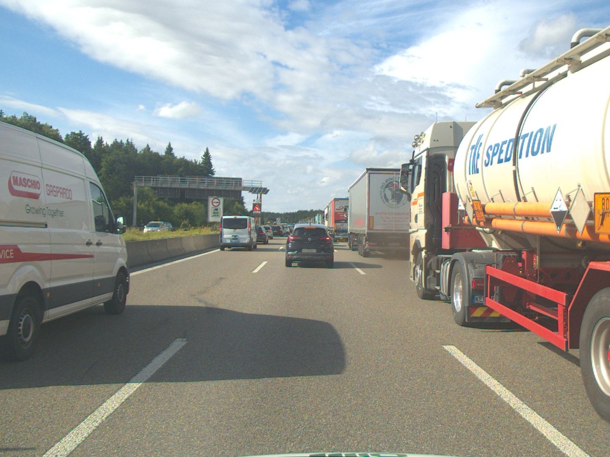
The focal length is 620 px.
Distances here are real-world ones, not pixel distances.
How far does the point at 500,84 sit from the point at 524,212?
356 centimetres

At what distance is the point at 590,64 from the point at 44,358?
6.85 metres

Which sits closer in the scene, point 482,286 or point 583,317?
point 583,317

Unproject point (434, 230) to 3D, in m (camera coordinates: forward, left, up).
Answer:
(12.81, -2.72, -0.04)

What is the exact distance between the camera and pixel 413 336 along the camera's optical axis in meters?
8.55

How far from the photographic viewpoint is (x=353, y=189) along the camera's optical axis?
27.8 metres

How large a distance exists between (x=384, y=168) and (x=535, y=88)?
19.2m

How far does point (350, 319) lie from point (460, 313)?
1.77m

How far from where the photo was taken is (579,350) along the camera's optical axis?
213 inches

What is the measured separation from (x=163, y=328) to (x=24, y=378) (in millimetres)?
3124

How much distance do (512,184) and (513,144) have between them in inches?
20.1

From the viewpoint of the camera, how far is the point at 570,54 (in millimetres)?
6868

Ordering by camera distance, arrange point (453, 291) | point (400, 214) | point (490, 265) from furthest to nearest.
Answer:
point (400, 214), point (453, 291), point (490, 265)

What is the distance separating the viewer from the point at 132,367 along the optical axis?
260 inches

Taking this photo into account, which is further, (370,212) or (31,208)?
(370,212)

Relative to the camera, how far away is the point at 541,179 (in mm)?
6902

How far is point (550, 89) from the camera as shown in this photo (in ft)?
24.2

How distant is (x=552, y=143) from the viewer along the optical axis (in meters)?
6.47

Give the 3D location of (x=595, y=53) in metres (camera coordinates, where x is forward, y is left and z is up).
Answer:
(6.65, -3.20, 1.83)

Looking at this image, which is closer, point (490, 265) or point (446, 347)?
point (446, 347)

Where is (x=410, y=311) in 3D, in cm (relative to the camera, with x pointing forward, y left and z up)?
(1111, -191, -143)

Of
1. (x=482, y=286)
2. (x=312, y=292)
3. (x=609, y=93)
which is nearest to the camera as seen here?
(x=609, y=93)

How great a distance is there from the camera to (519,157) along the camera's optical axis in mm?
7357
